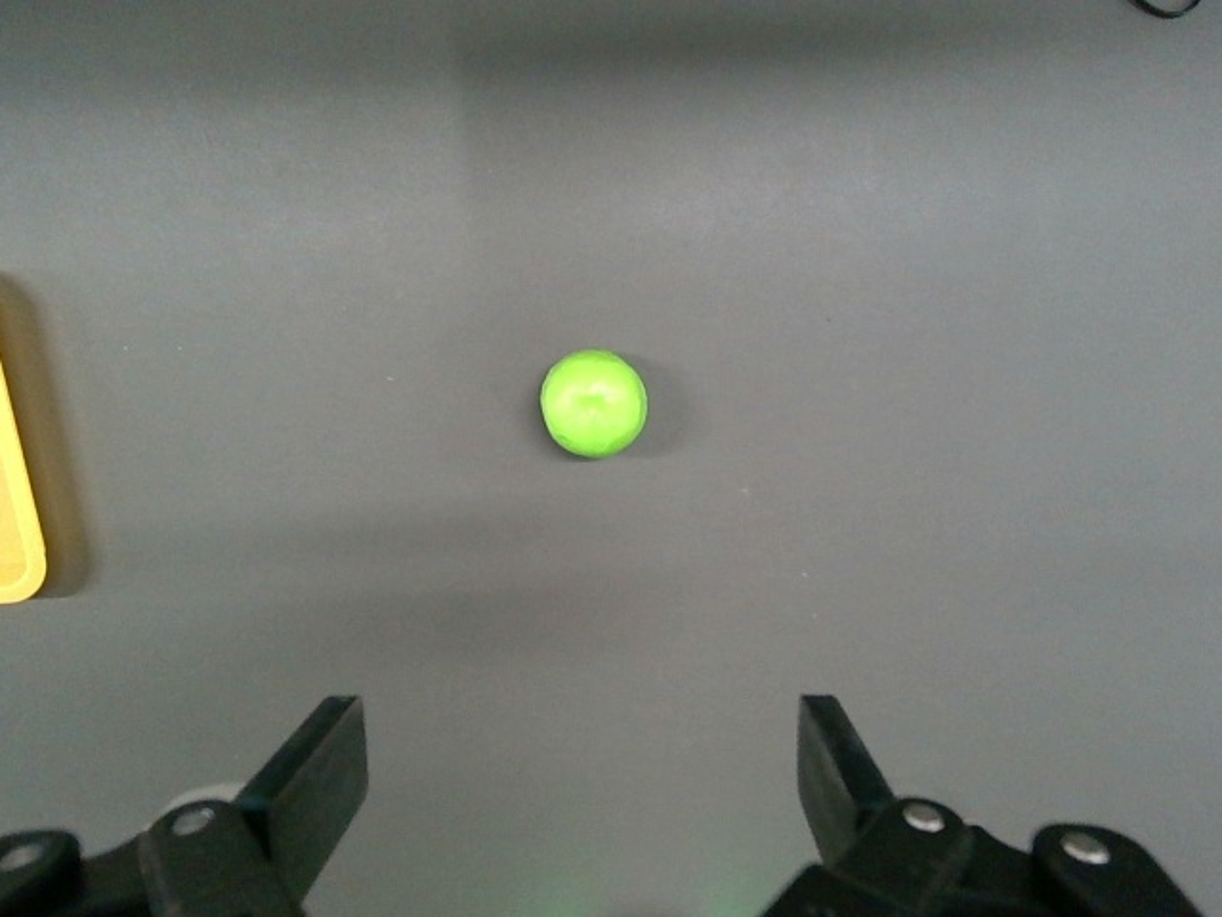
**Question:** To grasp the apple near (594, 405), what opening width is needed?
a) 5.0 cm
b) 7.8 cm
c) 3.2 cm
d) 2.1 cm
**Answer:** b)

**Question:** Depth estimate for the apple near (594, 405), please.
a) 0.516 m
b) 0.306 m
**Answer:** a)

